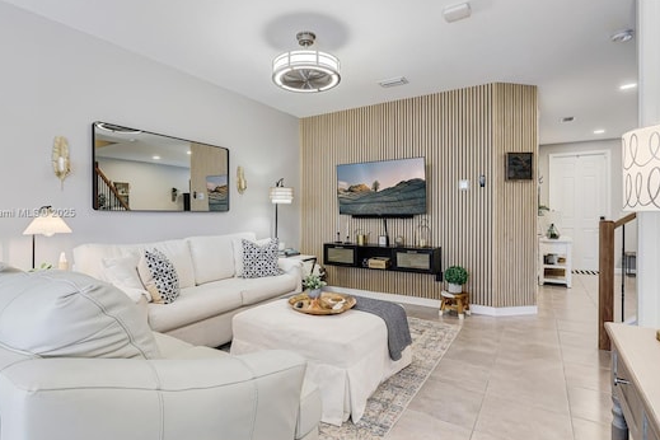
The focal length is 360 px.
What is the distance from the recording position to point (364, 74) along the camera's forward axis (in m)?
3.99

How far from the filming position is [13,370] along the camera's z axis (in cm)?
73

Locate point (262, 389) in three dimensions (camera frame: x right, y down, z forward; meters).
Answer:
(-0.21, 0.51, 1.08)

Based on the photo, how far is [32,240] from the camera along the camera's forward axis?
2715mm

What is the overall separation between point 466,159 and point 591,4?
1983 millimetres

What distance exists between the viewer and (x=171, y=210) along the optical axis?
12.6ft

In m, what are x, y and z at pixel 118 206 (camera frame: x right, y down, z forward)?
(-2.02, -0.13, 3.33)

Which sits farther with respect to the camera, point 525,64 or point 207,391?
point 525,64

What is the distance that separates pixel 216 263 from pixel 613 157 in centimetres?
801

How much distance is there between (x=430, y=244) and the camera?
187 inches

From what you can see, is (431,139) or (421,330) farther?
(431,139)

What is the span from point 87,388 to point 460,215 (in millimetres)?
4394

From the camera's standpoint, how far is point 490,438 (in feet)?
6.40

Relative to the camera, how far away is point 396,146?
4.97 meters

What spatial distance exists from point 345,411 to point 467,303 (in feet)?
8.91

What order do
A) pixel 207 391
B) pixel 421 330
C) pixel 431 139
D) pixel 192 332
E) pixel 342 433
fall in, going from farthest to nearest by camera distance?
1. pixel 431 139
2. pixel 421 330
3. pixel 192 332
4. pixel 342 433
5. pixel 207 391

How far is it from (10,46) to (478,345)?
4.57m

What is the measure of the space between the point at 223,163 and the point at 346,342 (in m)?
3.08

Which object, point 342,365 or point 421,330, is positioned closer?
point 342,365

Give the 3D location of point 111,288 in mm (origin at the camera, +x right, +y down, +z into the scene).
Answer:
(-641, 199, 1024)

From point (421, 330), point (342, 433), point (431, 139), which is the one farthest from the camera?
point (431, 139)

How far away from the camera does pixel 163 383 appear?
89cm

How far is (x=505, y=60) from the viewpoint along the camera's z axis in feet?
12.0
